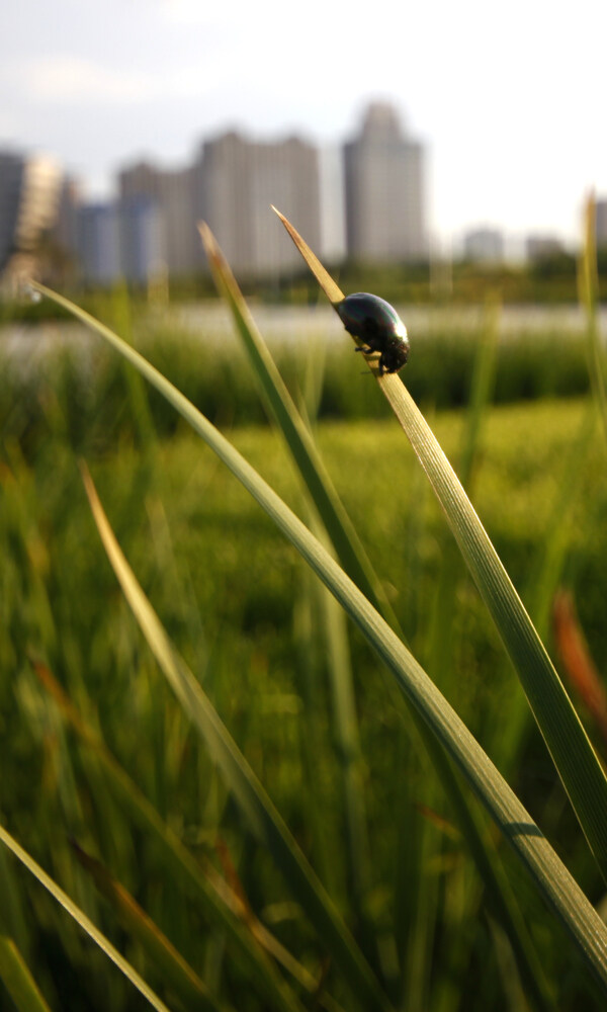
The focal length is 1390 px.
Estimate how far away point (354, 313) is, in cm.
11.2
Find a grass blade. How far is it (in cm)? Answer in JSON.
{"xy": [295, 435], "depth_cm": 12.4}
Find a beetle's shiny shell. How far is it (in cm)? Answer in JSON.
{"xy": [376, 329], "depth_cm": 11.3}
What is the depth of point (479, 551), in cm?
9.9
